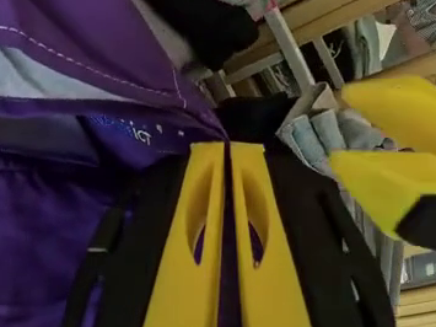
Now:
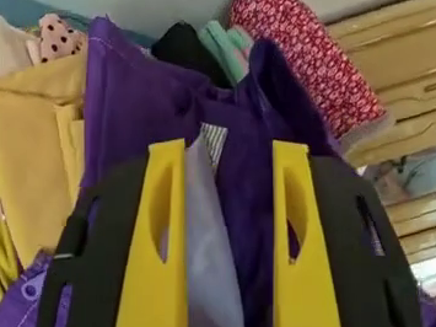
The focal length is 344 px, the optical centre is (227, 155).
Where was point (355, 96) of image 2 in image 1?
out of view
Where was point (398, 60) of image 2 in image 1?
out of view
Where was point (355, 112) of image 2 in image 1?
out of view
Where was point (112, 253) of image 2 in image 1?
on the gripper
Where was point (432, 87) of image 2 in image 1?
out of view
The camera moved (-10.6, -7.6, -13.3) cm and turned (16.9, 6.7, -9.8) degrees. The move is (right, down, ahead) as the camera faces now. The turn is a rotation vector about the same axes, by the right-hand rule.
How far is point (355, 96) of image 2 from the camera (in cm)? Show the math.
Match in image 1: out of view, so can't triangulate
Estimated depth: about 43.1 cm
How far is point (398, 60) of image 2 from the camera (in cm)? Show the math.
Match in image 1: out of view, so can't triangulate
Estimated depth: about 76.5 cm
